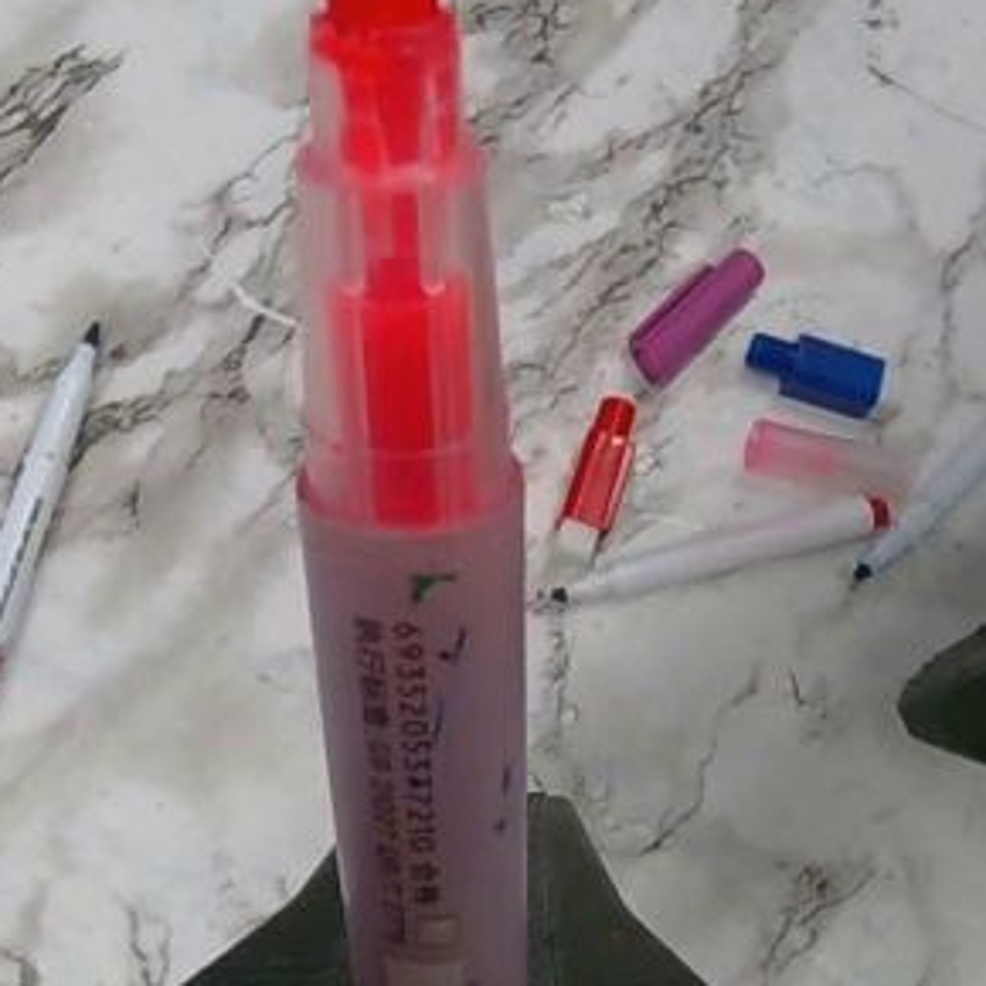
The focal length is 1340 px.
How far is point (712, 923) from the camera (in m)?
0.31
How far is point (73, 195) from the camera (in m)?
0.32
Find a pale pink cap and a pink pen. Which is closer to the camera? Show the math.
Pale pink cap: pixel (780, 450), depth ≈ 32.6 cm
Pink pen: pixel (409, 470), depth ≈ 6.0 cm
Compare the depths: 6.0 < 32.6
Closer to the camera: pink pen
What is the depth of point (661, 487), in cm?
32.6
